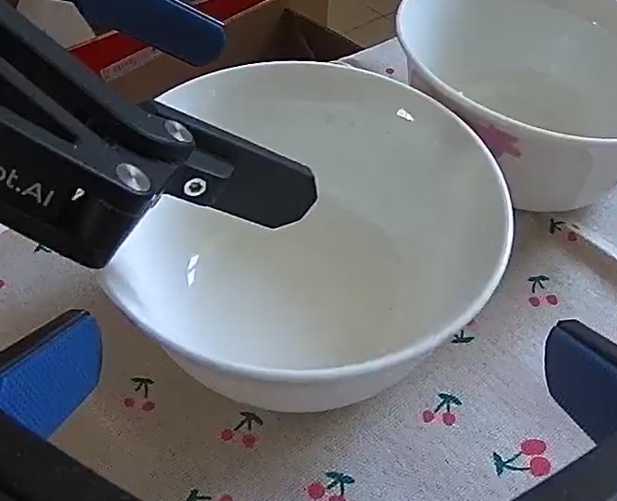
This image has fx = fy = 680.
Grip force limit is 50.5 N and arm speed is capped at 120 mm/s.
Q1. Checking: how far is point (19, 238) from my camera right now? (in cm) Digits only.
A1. 23.3

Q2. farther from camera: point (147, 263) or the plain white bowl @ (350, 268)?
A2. plain white bowl @ (350, 268)

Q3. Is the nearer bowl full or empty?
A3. The nearer bowl looks empty.

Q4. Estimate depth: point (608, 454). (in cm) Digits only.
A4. 7.2

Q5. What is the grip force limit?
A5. The grip force limit is 50.5 N.

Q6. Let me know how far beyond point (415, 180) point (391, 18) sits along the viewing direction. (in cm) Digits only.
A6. 110.5

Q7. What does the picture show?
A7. It shows black robot gripper parts with blue pads around white bowls on a cherry-print cloth.

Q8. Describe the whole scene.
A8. Two white bowls sit on a pale cloth printed with red cherries and green leaves. A black robot arm or gripper part reaches over the nearer bowl from the left, and blue-padded fingers show at the edges. Part of a cardboard box is visible in the background.

